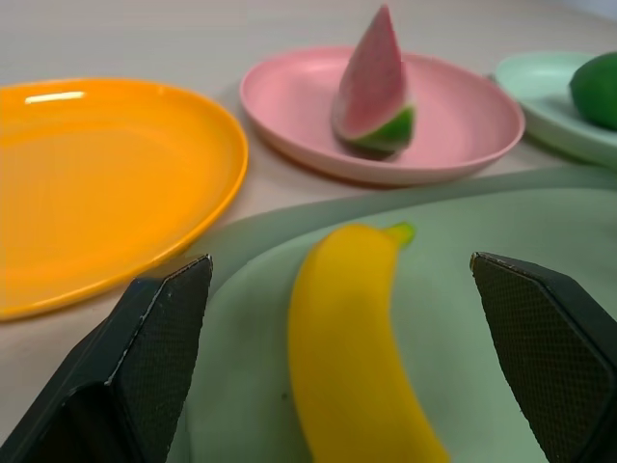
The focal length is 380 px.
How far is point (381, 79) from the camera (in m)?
0.220
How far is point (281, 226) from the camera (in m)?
0.199
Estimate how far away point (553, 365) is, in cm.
6.9
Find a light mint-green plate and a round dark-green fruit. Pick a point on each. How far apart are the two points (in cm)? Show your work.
Light mint-green plate: pixel (241, 412), depth: about 11.9 cm
Round dark-green fruit: pixel (594, 81), depth: about 27.8 cm
Gap in the image plane: about 28.8 cm
Depth gap = 27.8 - 11.9 = 15.9 cm
Straight-line distance = sqrt(gap in the image plane^2 + depth gap^2) = sqrt(28.8^2 + 15.9^2) = 32.9 cm
